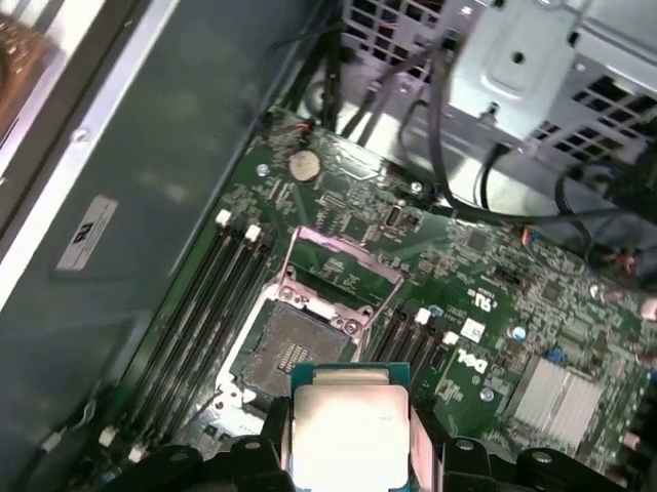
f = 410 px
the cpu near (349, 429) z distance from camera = 0.150 m
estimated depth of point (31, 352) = 0.156 m
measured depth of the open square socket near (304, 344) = 0.259 m
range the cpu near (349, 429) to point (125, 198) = 0.127 m
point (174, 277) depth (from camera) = 0.262 m
